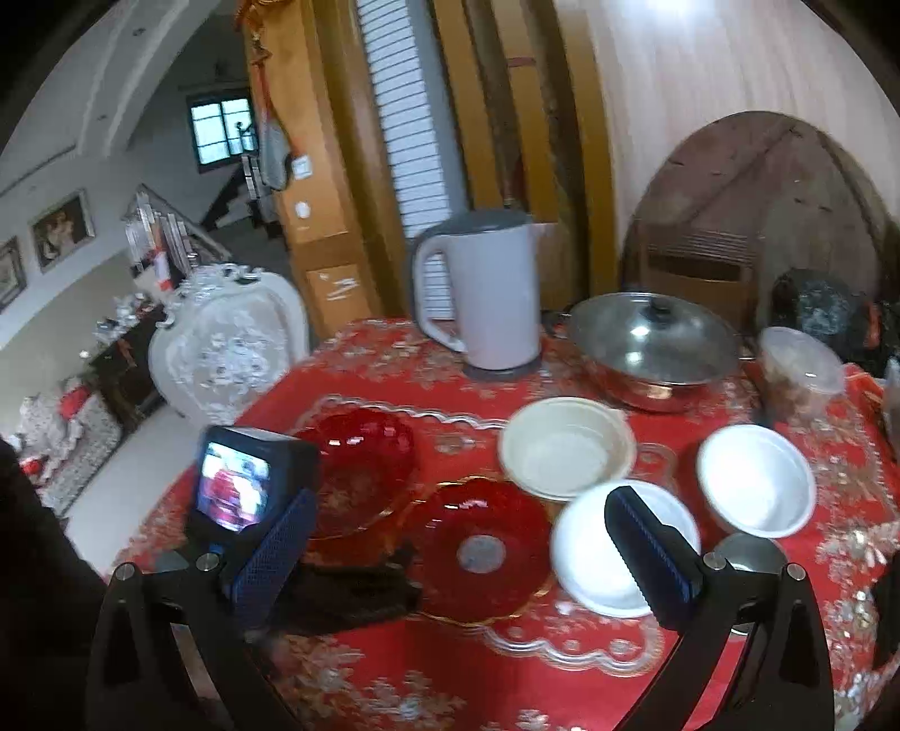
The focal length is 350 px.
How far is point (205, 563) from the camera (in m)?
0.06
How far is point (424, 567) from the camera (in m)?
0.31
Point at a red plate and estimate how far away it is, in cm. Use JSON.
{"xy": [479, 536], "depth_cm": 33.3}
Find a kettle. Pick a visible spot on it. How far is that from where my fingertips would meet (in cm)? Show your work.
Where the fingertips would meet: pixel (462, 482), depth ≈ 12.9 cm
Kettle: pixel (489, 249), depth ≈ 42.4 cm
Ahead = object depth - fingertip depth = 42.4 - 12.9 = 29.5 cm
Right of the fingertips ≈ 3.7 cm
Down from the fingertips ≈ -21.4 cm
Distance = √(ahead² + right² + down²) = √(29.5² + 3.7² + (-21.4)²) = 36.6 cm
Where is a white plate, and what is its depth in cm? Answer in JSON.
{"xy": [589, 567], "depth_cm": 26.8}
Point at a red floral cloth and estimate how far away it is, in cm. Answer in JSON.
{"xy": [557, 666], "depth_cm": 21.0}
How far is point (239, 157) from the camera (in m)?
3.20
